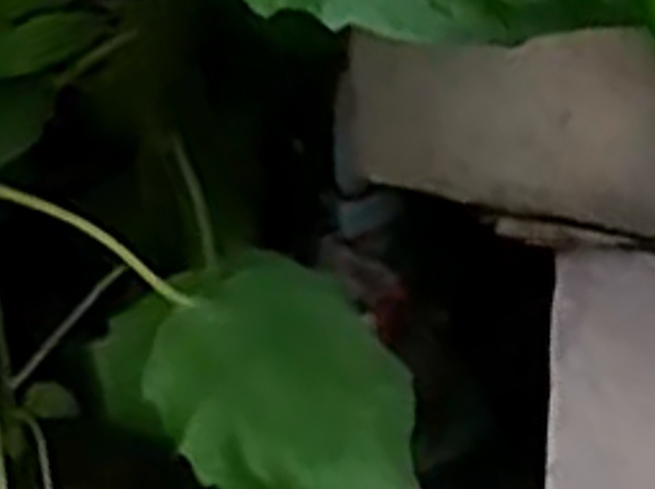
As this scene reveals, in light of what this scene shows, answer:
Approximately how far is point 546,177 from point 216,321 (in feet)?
0.58

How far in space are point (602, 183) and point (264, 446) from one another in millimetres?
204

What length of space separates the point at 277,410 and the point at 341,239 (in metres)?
0.32

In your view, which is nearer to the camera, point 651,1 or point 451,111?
point 651,1

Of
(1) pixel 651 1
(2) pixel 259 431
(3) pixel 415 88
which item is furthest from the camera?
(3) pixel 415 88

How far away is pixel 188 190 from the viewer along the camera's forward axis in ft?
3.36

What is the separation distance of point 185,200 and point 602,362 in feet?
1.24

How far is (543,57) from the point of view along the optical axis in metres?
0.67

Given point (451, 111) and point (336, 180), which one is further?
point (336, 180)

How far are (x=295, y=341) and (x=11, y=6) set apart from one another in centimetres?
30.2

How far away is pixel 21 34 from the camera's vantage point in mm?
873

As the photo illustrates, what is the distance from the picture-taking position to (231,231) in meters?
1.03

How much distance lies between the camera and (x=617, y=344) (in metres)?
0.74

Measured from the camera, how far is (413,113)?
2.525 ft

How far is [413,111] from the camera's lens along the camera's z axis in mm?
767

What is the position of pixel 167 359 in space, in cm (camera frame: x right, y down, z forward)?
(-7.3, 5.3, 71.6)

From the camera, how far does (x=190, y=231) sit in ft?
3.42

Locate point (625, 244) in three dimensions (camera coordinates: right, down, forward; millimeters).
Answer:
(143, 0, 716)

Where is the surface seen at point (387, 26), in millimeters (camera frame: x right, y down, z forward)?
(19, -68, 471)

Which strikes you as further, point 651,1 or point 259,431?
point 259,431

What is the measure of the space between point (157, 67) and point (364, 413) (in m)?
0.34

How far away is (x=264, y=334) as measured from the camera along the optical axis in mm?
707

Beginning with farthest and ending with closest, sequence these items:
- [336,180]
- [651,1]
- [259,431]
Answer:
[336,180] → [259,431] → [651,1]
